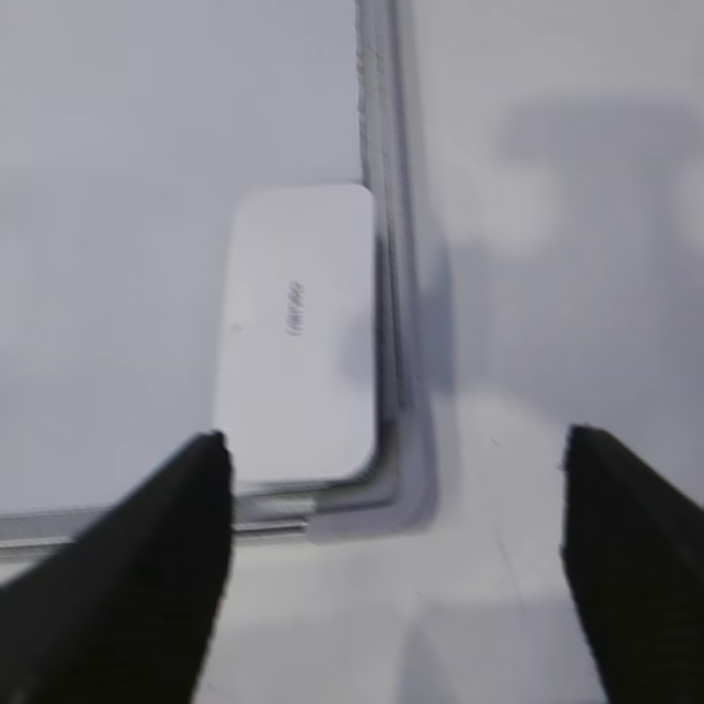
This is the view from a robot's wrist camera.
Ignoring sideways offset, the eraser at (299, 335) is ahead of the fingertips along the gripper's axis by 159 mm.
